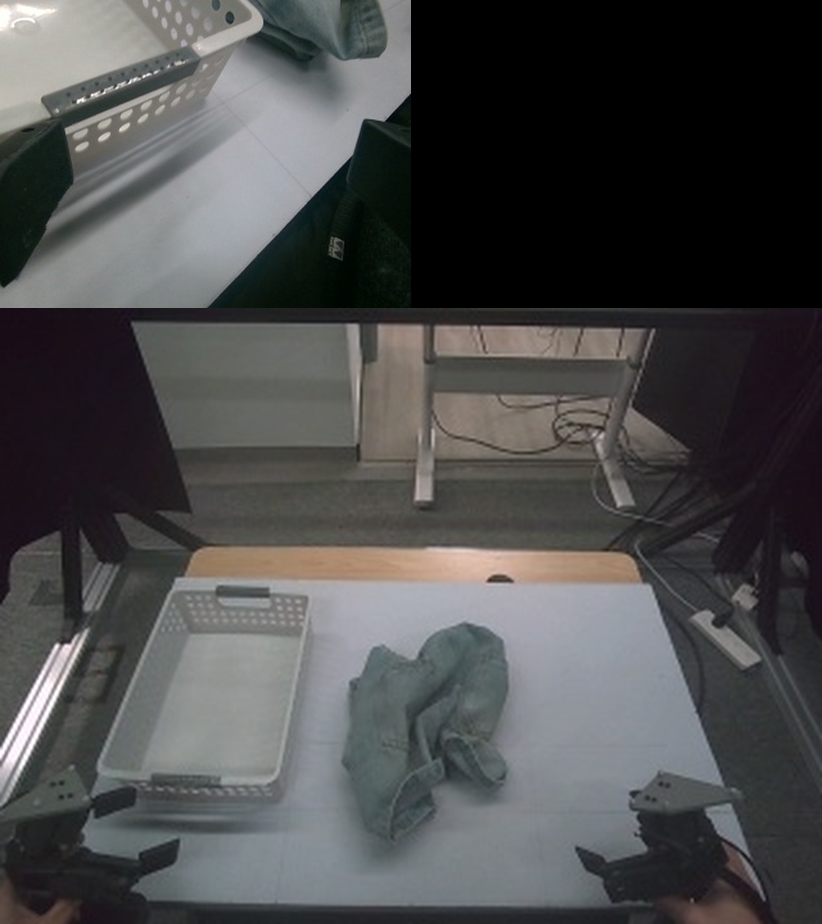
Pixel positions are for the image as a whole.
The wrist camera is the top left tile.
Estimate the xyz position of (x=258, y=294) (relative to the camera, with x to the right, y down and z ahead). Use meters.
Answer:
(0.033, 0.088, 0.175)

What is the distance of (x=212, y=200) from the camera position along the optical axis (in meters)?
0.20

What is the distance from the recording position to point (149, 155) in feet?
0.66

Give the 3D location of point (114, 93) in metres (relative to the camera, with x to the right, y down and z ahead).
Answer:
(-0.039, -0.026, 0.117)

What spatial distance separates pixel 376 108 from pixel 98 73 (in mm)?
286

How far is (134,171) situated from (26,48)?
0.14 metres

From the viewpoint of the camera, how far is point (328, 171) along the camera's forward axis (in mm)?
243

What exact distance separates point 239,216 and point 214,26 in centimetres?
13.8

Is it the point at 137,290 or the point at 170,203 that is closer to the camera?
the point at 137,290

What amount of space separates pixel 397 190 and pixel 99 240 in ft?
0.49

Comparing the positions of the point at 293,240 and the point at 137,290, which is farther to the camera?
the point at 293,240

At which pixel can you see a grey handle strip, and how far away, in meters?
(121, 84), 0.119 meters

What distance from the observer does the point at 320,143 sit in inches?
10.11

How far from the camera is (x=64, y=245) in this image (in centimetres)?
15.5

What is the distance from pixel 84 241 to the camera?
6.28 inches

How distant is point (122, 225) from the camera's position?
6.72 inches

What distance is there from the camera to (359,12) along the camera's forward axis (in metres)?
0.25
